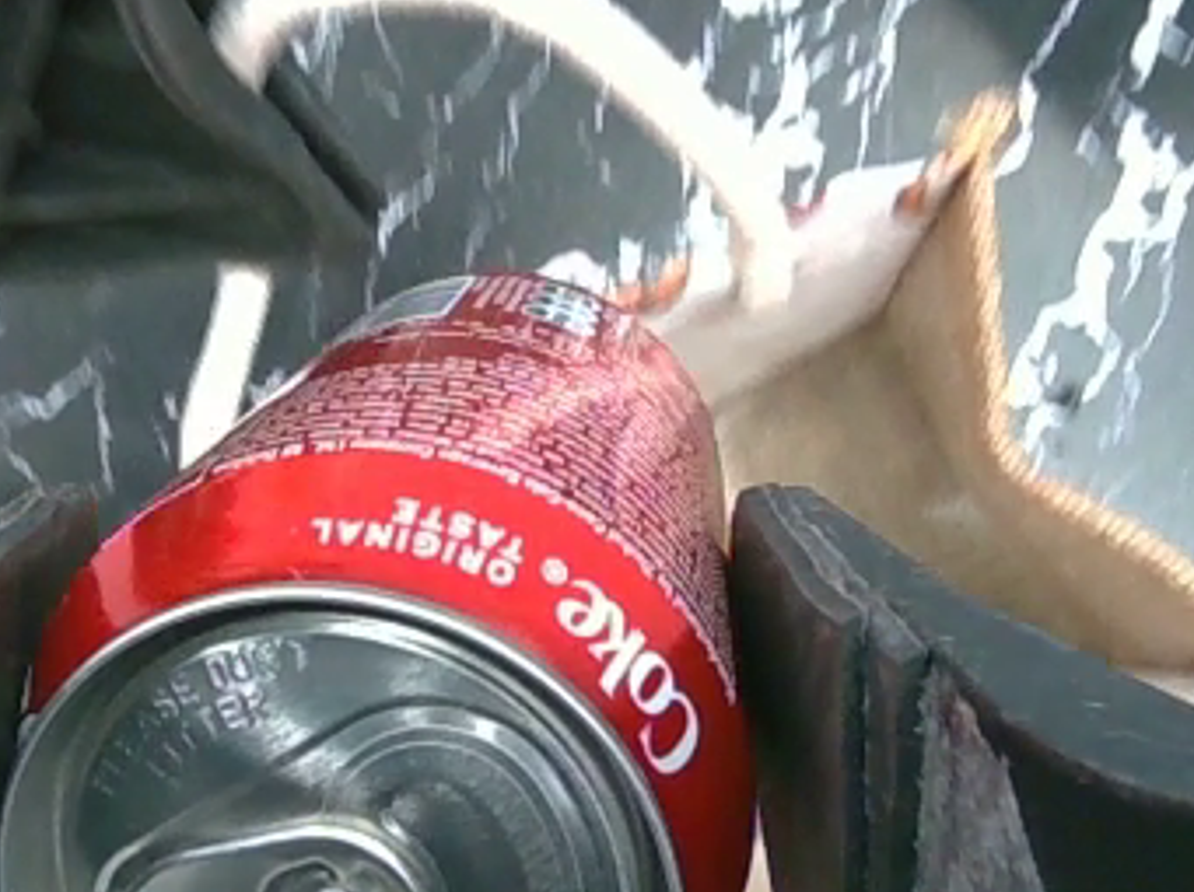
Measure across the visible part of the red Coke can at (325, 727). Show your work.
True span ≈ 5.6 cm
Endpoints: (33, 727), (740, 727)
Apparent span = 740 - 33 = 707 px
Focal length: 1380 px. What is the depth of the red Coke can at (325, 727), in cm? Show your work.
Distance from the camera = focal length · true span / apparent span = 1380 · 5.6 / 707 = 10.9 cm
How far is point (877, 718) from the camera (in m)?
0.102
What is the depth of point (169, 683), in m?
0.106
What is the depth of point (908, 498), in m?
0.377
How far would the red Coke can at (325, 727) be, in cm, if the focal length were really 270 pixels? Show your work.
Distance from the camera = focal length · true span / apparent span = 270 · 5.6 / 707 = 2.1 cm
